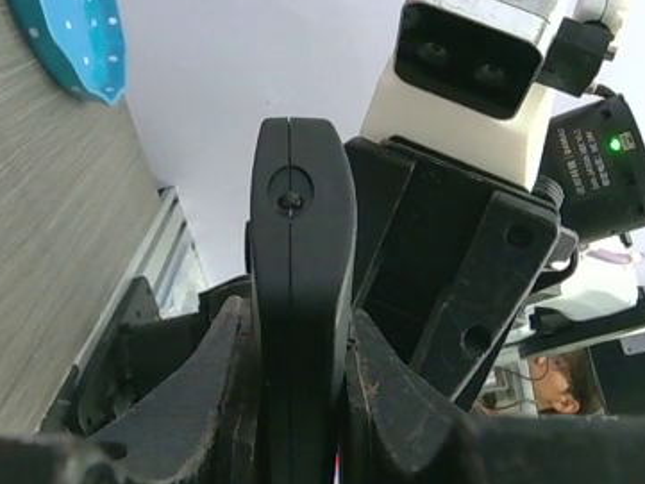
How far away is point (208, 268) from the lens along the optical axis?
0.84m

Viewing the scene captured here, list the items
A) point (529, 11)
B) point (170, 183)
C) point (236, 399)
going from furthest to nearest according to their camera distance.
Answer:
point (170, 183) → point (529, 11) → point (236, 399)

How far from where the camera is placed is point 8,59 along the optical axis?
459 millimetres

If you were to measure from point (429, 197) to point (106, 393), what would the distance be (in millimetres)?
334

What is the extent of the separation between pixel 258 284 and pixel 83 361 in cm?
41.6

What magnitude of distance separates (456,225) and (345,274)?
0.418ft

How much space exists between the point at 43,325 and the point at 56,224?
0.270 feet

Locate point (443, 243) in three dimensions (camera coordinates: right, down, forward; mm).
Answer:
(37, 0, 216)

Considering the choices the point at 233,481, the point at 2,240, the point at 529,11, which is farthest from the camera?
the point at 2,240

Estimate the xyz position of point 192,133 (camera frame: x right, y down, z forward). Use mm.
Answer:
(-142, -119, 763)

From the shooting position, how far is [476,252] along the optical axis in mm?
207

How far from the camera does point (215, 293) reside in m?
0.50

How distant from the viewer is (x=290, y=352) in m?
0.10

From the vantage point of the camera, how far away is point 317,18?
2.358ft

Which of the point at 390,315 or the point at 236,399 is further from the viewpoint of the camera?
the point at 390,315

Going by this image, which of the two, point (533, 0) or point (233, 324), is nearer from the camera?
point (233, 324)

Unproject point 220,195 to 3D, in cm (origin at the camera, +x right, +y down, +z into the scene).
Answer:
(-11.6, -5.3, 79.9)

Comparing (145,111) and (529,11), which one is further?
(145,111)

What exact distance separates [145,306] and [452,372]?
0.43m

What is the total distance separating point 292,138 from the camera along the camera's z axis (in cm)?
9.6

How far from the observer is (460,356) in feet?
0.67

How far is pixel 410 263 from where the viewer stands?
0.22 metres

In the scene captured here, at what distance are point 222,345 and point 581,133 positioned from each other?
0.21 metres
